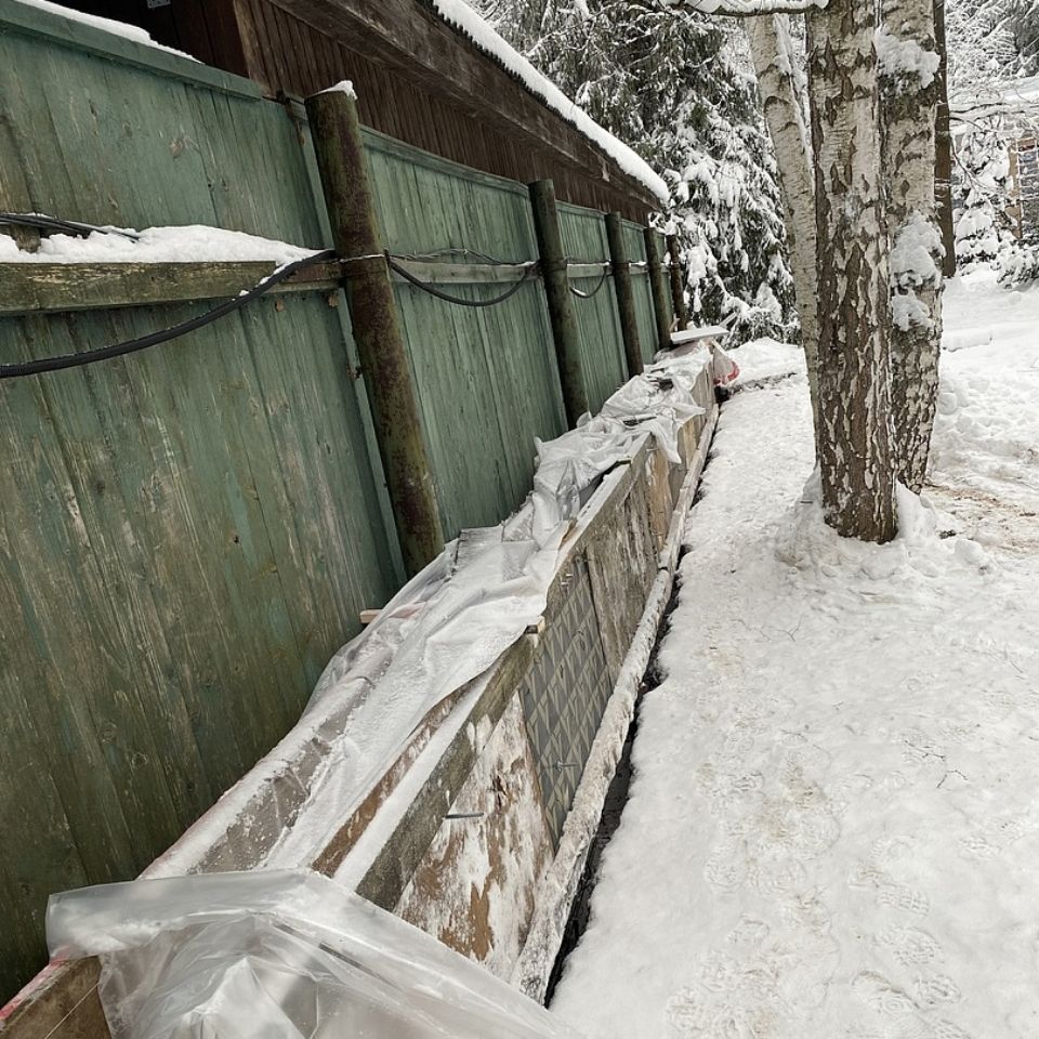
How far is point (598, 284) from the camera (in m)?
7.098
